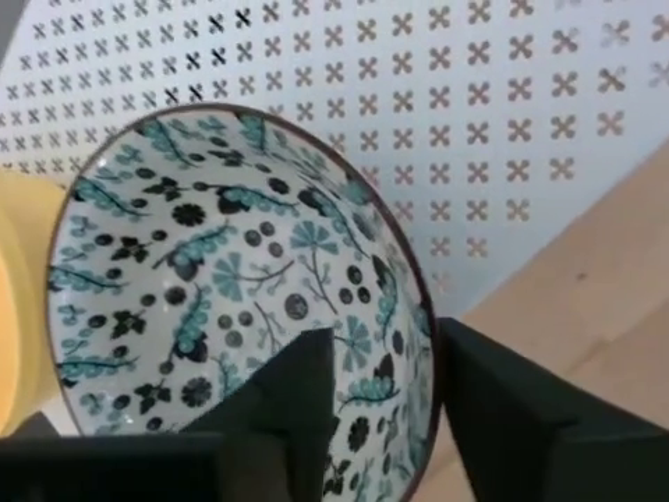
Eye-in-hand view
Operator: need to line up on the speckled bowl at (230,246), how much each way
A: 43mm to the left; 11mm up
B: 43mm to the right; 11mm up
Robot: A: 43mm to the left; 11mm up
Operator: Along the gripper's pointing direction, would the speckled bowl lie beyond a 20mm advance?
A: Yes
B: No
Robot: A: Yes
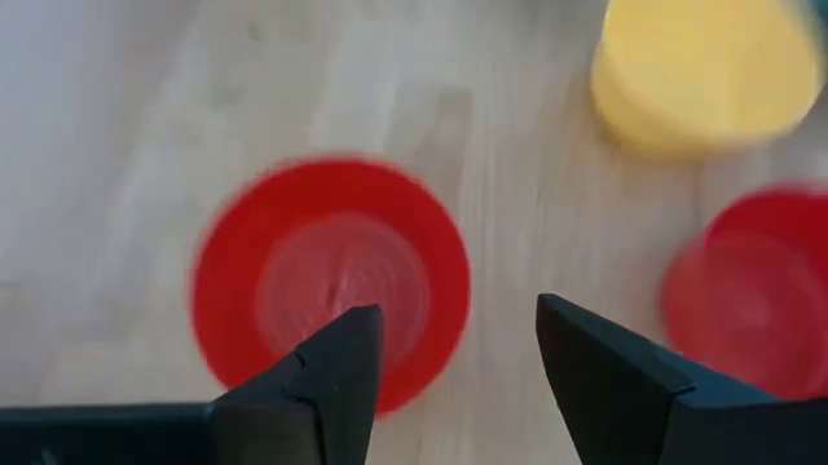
Operator: need to line up on the yellow bowl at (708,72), how much each way
A: 176mm to the left; 64mm down
B: 176mm to the right; 64mm up
C: 176mm to the left; 64mm up
D: 176mm to the right; 64mm down
Robot: B: 176mm to the right; 64mm up
Operator: Along the gripper's pointing direction, would the yellow bowl lie beyond a 300mm advance?
A: No
B: Yes
Robot: A: No
